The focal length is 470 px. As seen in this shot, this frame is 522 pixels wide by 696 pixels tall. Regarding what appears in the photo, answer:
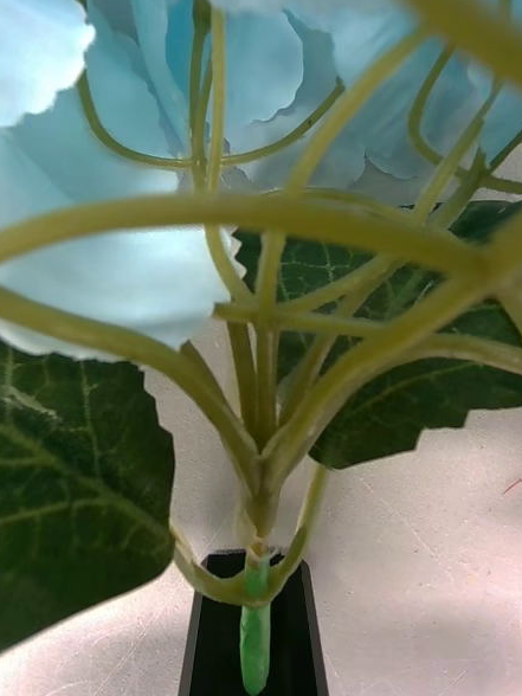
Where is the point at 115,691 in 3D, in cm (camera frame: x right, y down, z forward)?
(-3.3, 7.8, 10.6)

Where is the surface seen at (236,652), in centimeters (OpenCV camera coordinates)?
(-0.4, 5.2, 8.0)

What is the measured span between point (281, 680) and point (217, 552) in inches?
1.26

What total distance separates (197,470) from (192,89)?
7.4 centimetres

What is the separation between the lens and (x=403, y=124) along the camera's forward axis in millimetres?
86

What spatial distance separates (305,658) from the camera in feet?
0.254

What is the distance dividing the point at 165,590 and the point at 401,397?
6.8cm

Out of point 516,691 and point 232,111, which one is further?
point 516,691

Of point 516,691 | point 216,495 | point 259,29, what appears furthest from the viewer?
point 516,691

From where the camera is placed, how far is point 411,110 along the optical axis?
0.279ft

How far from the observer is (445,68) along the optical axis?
0.084 meters

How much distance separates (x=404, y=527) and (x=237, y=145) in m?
0.091

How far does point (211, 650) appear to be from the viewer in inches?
3.13

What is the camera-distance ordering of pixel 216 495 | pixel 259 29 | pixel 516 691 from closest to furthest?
pixel 259 29 < pixel 216 495 < pixel 516 691

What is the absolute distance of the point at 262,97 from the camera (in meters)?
0.083

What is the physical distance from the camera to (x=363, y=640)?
11.2 cm

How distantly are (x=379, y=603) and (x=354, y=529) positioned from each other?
21 millimetres

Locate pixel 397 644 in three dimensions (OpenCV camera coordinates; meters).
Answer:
(0.033, 0.072, 0.114)

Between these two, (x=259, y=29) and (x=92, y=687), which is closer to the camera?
(x=259, y=29)

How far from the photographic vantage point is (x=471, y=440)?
10.6cm

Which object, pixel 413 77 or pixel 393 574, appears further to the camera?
pixel 393 574

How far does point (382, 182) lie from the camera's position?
0.295 feet

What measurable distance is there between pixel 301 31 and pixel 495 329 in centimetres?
6.3
